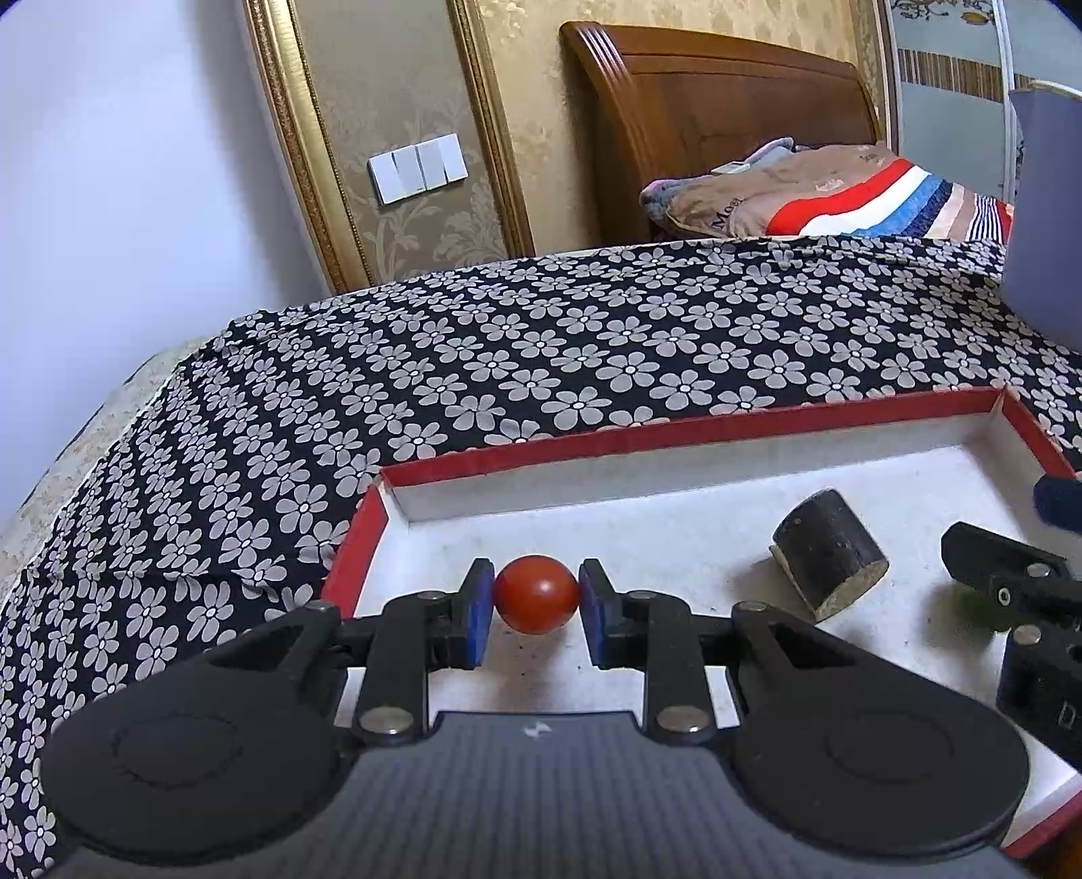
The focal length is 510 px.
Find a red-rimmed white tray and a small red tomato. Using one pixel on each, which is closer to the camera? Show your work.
Red-rimmed white tray: at (677, 508), depth ≈ 20.9 cm
Small red tomato: at (535, 593), depth ≈ 13.4 cm
Compare the depths: 13.4 < 20.9
Closer: small red tomato
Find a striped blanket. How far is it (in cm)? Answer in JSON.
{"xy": [832, 191], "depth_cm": 91.5}
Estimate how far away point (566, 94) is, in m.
0.908
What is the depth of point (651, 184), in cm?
95.4
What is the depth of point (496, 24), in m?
0.743
